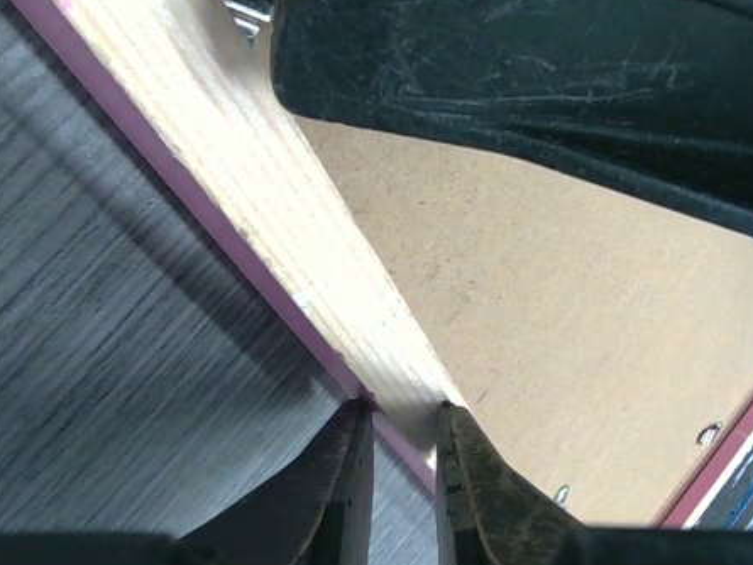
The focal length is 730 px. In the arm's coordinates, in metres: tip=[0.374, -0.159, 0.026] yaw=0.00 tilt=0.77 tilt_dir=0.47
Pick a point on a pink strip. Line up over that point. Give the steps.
Pink strip: pixel (58, 24)
Going straight down, the gripper lands at: (397, 412)
Error right in the picture ~ -0.048 m
Error up in the picture ~ 0.079 m
Picture right, in the arm's axes = (cos(yaw), sin(yaw)) = (cos(0.00), sin(0.00)) = (1.000, 0.000)
Picture up, in the arm's axes = (-sin(yaw), cos(yaw)) = (0.000, 1.000)
Move = error right * picture right + error up * picture up = -0.048 * (1.000, 0.000) + 0.079 * (0.000, 1.000) = (-0.048, 0.079) m
New position = tip + move = (0.374, -0.159) + (-0.048, 0.079) = (0.326, -0.080) m
Length of the move = sqrt((-0.048)**2 + 0.079**2) = 0.092 m
Lined up before moving (within 0.02 m)? 0.092 >= 0.02, so no
